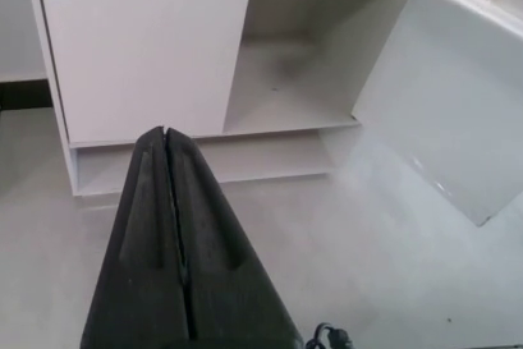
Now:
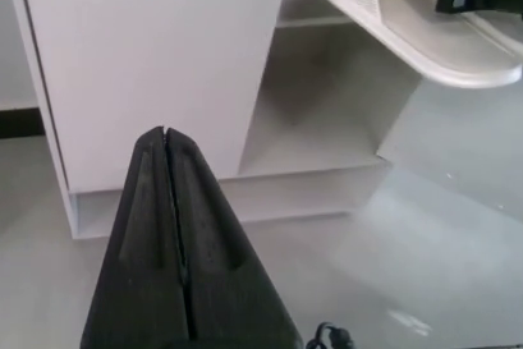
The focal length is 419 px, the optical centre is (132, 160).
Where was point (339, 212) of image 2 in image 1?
[319, 173]
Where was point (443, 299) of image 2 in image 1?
[411, 247]
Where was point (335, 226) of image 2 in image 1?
[316, 186]
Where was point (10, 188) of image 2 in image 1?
[15, 153]
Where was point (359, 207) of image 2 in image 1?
[338, 168]
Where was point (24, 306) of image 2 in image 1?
[29, 253]
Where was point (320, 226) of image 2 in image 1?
[302, 186]
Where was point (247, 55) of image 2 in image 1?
[228, 14]
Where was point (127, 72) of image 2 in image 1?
[122, 29]
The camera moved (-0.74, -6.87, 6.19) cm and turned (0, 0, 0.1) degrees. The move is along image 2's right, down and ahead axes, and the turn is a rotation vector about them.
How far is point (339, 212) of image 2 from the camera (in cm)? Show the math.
In image 1: (319, 173)
Lens distortion: small
Corrected for the turn = (319, 173) rotated by (0, 0, -0.1) degrees = (319, 173)
Shift in y = 173 - 212 = -39 px
Pixels from centre = 173 - 160 = 13 px
Depth = (focal length * move down - pixels from centre * move ahead) / shift = (419 * (-6.87) - 13 * 6.19) / (-39) = (-2878.53 - 80.47) / (-39) = -2959 / (-39) = 75.9 cm
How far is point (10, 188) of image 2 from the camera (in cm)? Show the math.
In image 1: (15, 153)
Lens distortion: small
Corrected for the turn = (15, 153) rotated by (0, 0, -0.1) degrees = (15, 153)
Shift in y = 153 - 188 = -35 px
Pixels from centre = 153 - 160 = -7 px
Depth = (focal length * move down - pixels from centre * move ahead) / shift = (419 * (-6.87) - (-7) * 6.19) / (-35) = (-2878.53 - (-43.33)) / (-35) = -2835.2 / (-35) = 81.0 cm
